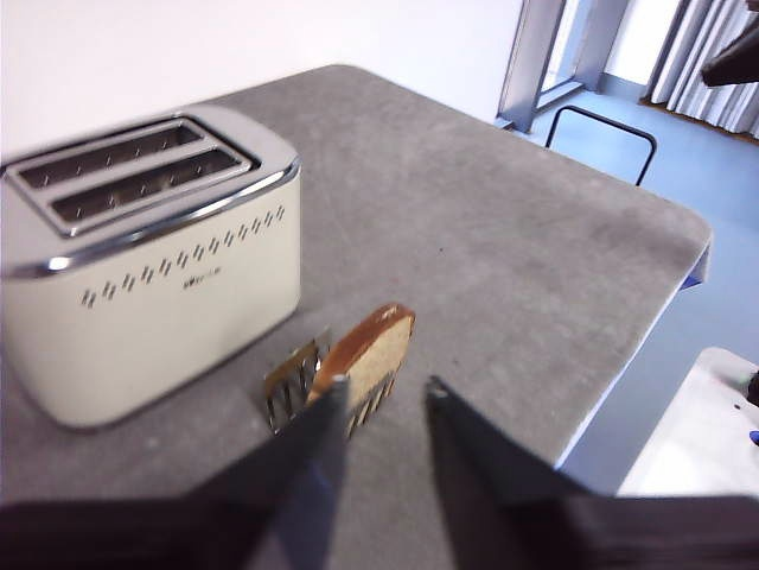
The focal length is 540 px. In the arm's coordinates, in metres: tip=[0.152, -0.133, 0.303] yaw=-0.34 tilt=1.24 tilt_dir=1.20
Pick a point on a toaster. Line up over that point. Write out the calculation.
Toaster: pixel (151, 232)
Where the gripper would land: below the picture
Offset right in the picture ≈ -0.152 m
Offset up in the picture ≈ 0.220 m
Picture right, in the arm's axes = (cos(yaw), sin(yaw)) = (cos(-0.34), sin(-0.34)) = (0.943, -0.333)
Picture up, in the arm's axes = (-sin(yaw), cos(yaw)) = (0.333, 0.943)
Move = offset right × picture right + offset up × picture up = -0.152 × (0.943, -0.333) + 0.220 × (0.333, 0.943) = (-0.070, 0.258) m
Target = tip + move = (0.152, -0.133) + (-0.070, 0.258) = (0.082, 0.125) m
Distance to move = √((-0.070)² + 0.258²) = 0.267 m
Already lined up (within 0.02 m)? 0.267 ≥ 0.02, so no
